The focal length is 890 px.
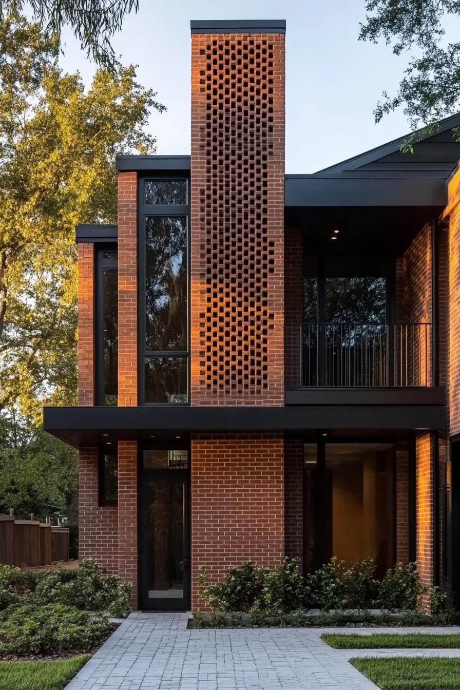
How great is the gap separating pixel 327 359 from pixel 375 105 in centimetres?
428

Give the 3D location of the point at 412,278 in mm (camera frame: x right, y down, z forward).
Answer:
(3163, -1152, 15422)

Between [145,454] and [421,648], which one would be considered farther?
[145,454]

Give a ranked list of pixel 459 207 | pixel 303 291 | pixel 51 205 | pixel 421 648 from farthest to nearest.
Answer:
pixel 51 205 > pixel 303 291 > pixel 459 207 > pixel 421 648

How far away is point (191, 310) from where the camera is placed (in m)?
14.4

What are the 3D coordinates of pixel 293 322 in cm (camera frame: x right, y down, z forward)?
(110, -39, 1538)

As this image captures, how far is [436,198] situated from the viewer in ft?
45.8

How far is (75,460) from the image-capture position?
102 feet

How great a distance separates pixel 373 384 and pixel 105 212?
13.2 meters

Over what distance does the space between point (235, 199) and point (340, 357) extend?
326cm

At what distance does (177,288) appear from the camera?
580 inches

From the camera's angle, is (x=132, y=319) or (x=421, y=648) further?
(x=132, y=319)

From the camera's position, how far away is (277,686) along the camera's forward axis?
349 inches

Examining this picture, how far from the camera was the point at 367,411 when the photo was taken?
45.9 feet

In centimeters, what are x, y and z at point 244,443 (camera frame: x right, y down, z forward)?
(23, 157, 1422)

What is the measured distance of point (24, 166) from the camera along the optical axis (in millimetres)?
25625

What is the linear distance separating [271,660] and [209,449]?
14.6 ft

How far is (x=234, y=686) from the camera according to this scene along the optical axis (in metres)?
8.86

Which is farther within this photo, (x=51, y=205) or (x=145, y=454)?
(x=51, y=205)

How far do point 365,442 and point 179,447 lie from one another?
3238 millimetres

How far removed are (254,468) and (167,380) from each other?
6.65ft

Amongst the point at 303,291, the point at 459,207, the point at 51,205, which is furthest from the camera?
the point at 51,205

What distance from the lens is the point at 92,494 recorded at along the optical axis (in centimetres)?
1571
